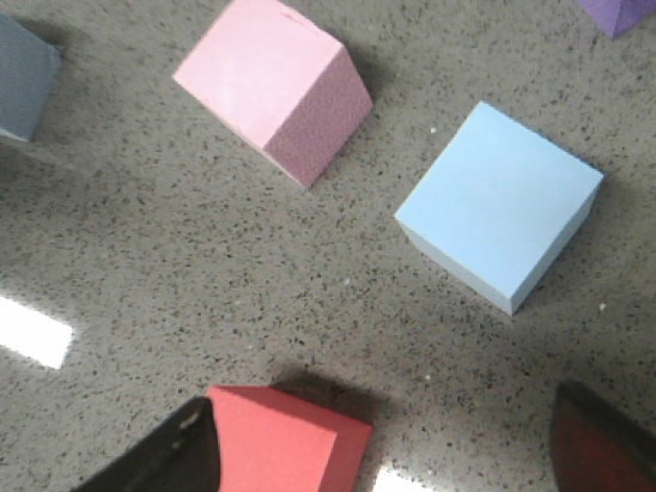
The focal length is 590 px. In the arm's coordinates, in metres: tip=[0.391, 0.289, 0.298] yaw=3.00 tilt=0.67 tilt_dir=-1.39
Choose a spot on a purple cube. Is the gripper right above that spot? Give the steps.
Purple cube: pixel (613, 24)
Spot straight below the gripper: (485, 435)
Offset right in the picture ≈ 0.077 m
Offset up in the picture ≈ 0.190 m
Picture right, in the arm's axes = (cos(yaw), sin(yaw)) = (cos(3.00), sin(3.00)) = (-0.990, 0.141)
Picture up, in the arm's axes = (-sin(yaw), cos(yaw)) = (-0.141, -0.990)
Move = offset right × picture right + offset up × picture up = 0.077 × (-0.990, 0.141) + 0.190 × (-0.141, -0.990) = (-0.103, -0.177) m
New position = tip + move = (0.391, 0.289) + (-0.103, -0.177) = (0.288, 0.112) m
Length of the move = √((-0.103)² + (-0.177)²) = 0.205 m
Lined up (within 0.02 m)? 0.205 ≥ 0.02, so no
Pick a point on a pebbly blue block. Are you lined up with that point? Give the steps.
Pebbly blue block: pixel (30, 62)
Spot straight below the gripper: (485, 435)
Offset right in the picture ≈ -0.251 m
Offset up in the picture ≈ 0.223 m
Picture right, in the arm's axes = (cos(yaw), sin(yaw)) = (cos(3.00), sin(3.00)) = (-0.990, 0.141)
Picture up, in the arm's axes = (-sin(yaw), cos(yaw)) = (-0.141, -0.990)
Move = offset right × picture right + offset up × picture up = -0.251 × (-0.990, 0.141) + 0.223 × (-0.141, -0.990) = (0.217, -0.256) m
New position = tip + move = (0.391, 0.289) + (0.217, -0.256) = (0.608, 0.033) m
Length of the move = √(0.217² + (-0.256)²) = 0.336 m
Lined up (within 0.02 m)? 0.336 ≥ 0.02, so no
